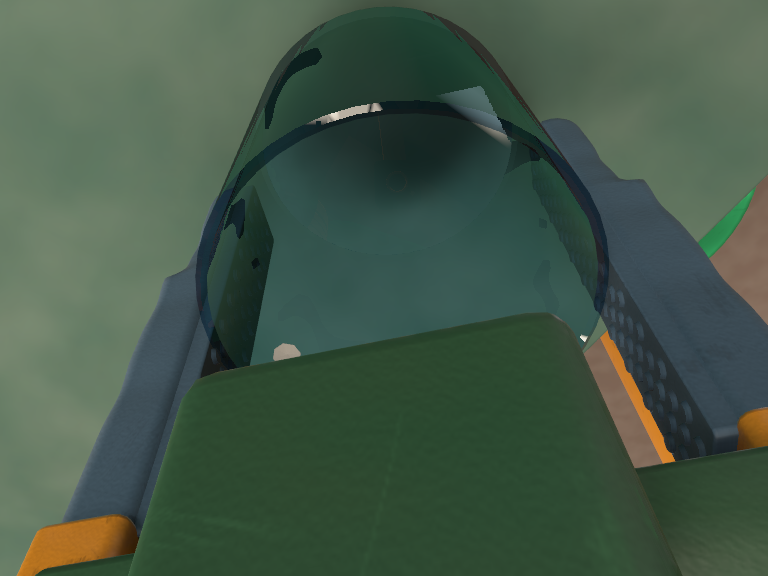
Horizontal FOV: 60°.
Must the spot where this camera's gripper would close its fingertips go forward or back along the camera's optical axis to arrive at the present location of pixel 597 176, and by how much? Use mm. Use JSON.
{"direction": "back", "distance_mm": 37}

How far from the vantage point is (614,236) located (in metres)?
0.11

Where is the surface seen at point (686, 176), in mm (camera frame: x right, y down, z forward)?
(92, -34, 200)

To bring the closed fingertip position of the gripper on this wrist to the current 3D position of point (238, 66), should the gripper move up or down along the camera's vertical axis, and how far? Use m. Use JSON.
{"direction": "up", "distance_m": 0.033}

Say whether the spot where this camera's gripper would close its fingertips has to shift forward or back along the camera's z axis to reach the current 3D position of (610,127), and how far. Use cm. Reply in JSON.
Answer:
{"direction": "forward", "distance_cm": 2.3}

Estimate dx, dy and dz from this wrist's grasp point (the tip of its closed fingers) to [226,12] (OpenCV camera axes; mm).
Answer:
(-43, -44, 2)

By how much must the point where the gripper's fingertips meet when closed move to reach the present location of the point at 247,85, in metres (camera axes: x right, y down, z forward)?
(-0.040, -0.029, 0.012)

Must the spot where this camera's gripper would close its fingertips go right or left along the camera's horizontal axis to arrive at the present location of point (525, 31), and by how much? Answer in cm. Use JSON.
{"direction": "right", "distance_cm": 3.4}

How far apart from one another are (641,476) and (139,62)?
0.16 metres

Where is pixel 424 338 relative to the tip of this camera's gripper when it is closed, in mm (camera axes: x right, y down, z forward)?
(0, 30, -116)

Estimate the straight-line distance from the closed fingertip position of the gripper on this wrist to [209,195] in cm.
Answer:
6.3

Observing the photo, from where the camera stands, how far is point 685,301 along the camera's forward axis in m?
0.10

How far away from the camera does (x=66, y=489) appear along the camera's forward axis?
0.27 metres

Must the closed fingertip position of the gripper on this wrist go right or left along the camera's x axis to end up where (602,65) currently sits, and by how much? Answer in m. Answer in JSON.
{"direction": "right", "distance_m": 0.057}

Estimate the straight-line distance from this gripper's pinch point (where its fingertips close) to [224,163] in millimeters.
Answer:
56

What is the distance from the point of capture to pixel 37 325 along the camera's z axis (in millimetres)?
221

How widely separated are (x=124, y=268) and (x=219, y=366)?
11.0cm

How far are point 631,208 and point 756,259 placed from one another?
1.18 meters

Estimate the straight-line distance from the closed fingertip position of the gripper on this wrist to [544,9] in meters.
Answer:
0.06

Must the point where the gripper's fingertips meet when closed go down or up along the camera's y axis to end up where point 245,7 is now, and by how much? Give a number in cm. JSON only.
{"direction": "up", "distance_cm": 4.5}
